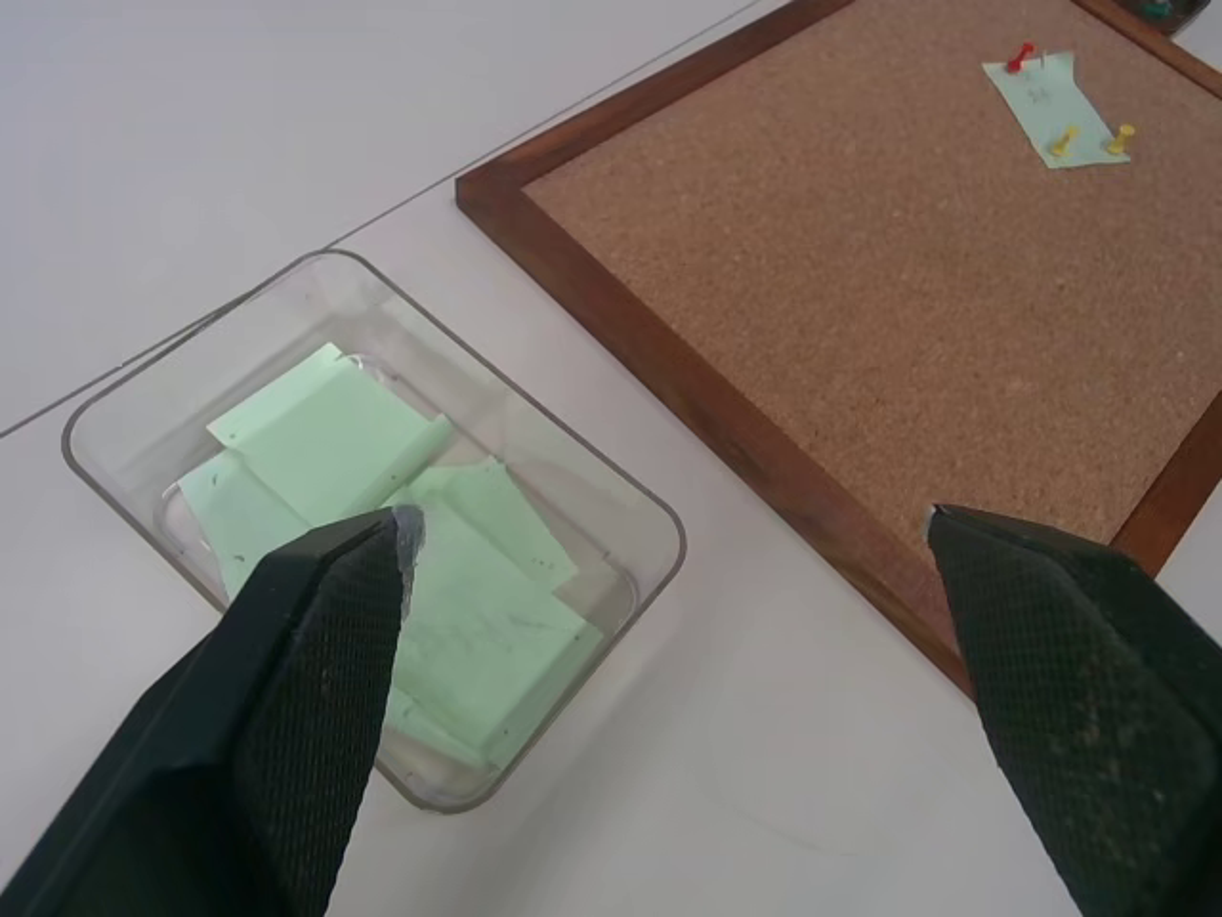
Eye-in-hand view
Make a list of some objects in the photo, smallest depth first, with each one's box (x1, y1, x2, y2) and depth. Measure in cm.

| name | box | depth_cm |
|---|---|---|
| green paper note | [393, 499, 601, 766] | 23.0 |
| green paper note | [178, 451, 309, 598] | 23.1 |
| green paper note | [208, 344, 432, 525] | 24.6 |
| green paper note | [386, 458, 577, 592] | 25.7 |
| cork board | [458, 0, 1222, 690] | 31.9 |
| green paper note | [983, 52, 1130, 168] | 38.7 |

